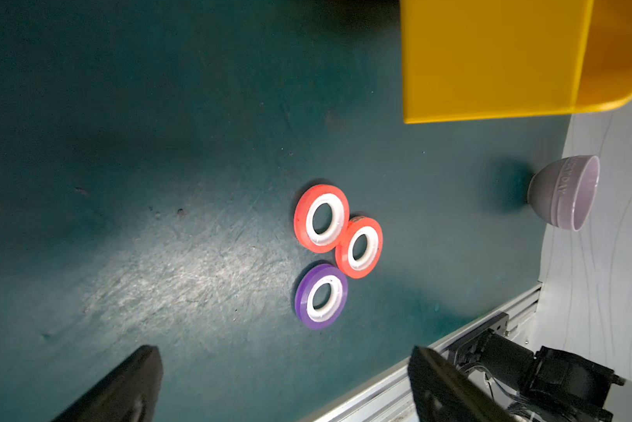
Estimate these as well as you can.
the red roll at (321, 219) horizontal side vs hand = Right
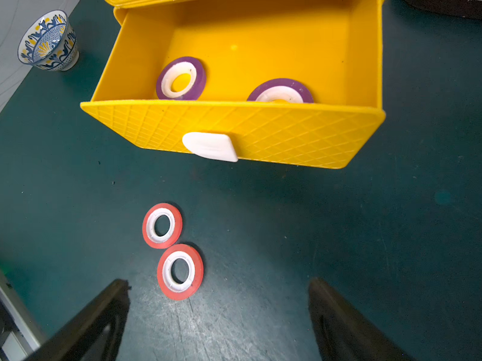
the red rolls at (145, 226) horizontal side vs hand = Left
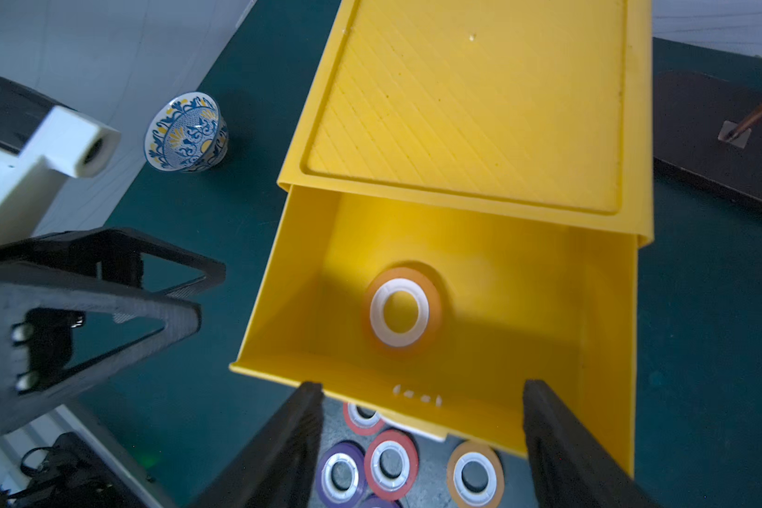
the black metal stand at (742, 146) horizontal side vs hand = Right
